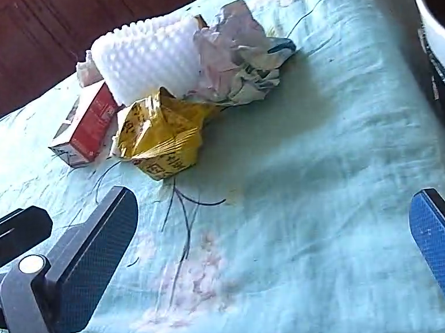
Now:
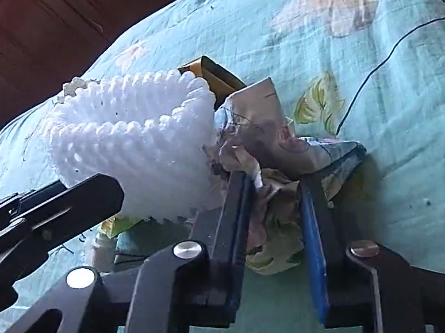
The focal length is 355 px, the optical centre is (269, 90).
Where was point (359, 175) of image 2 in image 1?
[292, 60]
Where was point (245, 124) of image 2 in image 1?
[231, 17]
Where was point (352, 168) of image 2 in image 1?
[288, 55]
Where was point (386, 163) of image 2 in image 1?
[307, 51]
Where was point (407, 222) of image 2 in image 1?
[319, 70]
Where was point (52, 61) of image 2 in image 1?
[29, 83]
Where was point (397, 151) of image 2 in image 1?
[314, 45]
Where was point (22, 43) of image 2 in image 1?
[2, 64]
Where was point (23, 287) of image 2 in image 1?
hidden
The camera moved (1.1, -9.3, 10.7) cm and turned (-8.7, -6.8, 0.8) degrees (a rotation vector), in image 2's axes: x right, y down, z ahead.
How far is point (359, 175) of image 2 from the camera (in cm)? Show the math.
Match in image 1: (292, 60)
Lens distortion: too large to triangulate
Depth by eye ~ 13.1 cm
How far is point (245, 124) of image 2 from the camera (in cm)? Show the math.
Match in image 1: (231, 17)
Lens distortion: small
Corrected for the turn = (231, 17) rotated by (8.7, 6.8, -0.8) degrees = (271, -41)
Disparity in y = -41 - 124 = -165 px
Pixels from centre = -41 - 90 = -131 px
Depth = (focal length * move down - pixels from centre * move ahead) / disparity = (355 * (-9.3) - (-131) * 10.7) / (-165) = (-3301.5 - (-1401.7)) / (-165) = -1899.8 / (-165) = 11.5 cm
